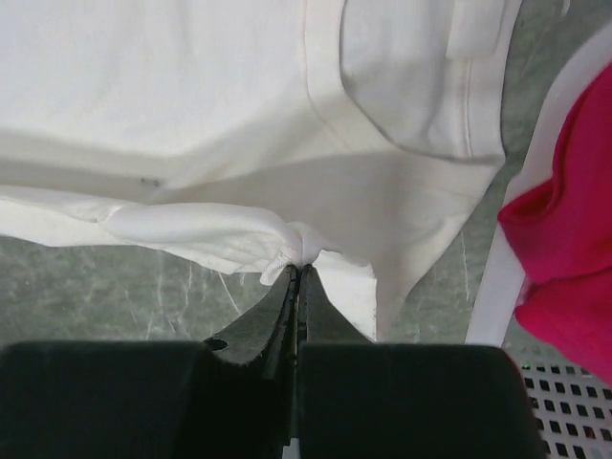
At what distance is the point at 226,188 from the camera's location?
29.2cm

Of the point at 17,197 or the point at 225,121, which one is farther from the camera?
the point at 17,197

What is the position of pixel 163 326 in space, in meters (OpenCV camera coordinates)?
(-0.156, 0.103, 0.390)

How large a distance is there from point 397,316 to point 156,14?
0.943 ft

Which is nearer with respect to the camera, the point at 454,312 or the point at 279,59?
the point at 279,59

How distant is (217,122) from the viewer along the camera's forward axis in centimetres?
26.6

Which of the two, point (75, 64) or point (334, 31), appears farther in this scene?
point (75, 64)

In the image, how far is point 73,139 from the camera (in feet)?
0.966

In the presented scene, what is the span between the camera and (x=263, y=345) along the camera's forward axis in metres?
0.073

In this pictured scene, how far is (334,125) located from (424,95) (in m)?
0.060

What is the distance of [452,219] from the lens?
0.886 ft

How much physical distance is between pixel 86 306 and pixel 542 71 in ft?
1.482

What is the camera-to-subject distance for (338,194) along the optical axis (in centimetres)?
27.7

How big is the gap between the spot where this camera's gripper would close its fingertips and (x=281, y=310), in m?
0.052

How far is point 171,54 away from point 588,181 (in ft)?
0.800

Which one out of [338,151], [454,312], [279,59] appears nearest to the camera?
[279,59]

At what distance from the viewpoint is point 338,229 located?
292mm

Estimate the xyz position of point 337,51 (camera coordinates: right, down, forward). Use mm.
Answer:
(14, -108, 228)

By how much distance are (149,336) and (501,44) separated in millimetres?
408

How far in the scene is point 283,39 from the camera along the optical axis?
0.230 m

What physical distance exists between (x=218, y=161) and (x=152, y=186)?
2.57 inches

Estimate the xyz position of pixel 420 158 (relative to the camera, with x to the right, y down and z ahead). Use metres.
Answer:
(0.071, -0.046, 0.252)

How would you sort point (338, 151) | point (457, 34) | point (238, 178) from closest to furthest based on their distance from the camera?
1. point (457, 34)
2. point (338, 151)
3. point (238, 178)

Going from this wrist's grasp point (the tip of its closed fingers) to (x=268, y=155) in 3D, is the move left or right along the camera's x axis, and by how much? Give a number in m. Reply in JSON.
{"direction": "left", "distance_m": 0.028}

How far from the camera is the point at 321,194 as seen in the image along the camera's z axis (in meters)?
0.279

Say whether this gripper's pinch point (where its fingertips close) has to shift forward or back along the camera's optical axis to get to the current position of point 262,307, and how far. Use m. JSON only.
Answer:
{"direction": "back", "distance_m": 0.050}

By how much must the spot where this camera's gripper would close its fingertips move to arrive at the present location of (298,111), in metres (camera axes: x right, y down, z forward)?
(-0.005, -0.096, 0.102)
